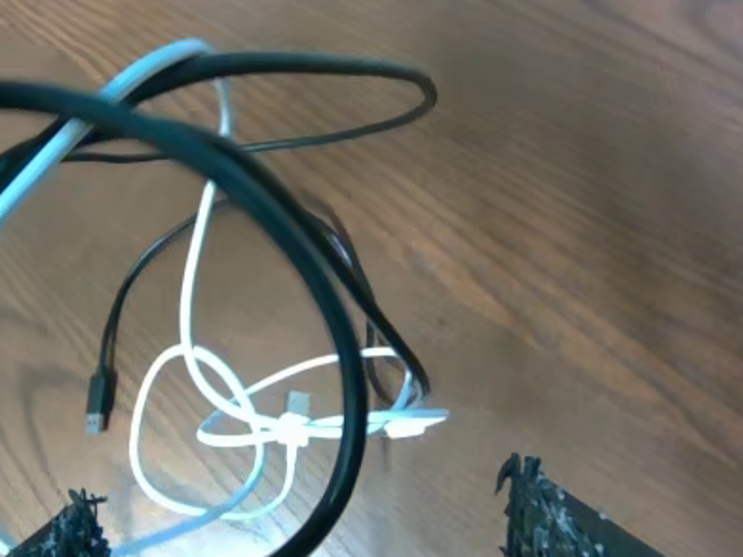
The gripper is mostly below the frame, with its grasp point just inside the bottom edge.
How much does the wrist need to advance for the fingertips to be even with the small plug @ 103,383?
=> 29.3 cm
What is the lateral distance, with direction, from the gripper tips to the small plug @ 103,383?
=> Left: 12.6 cm
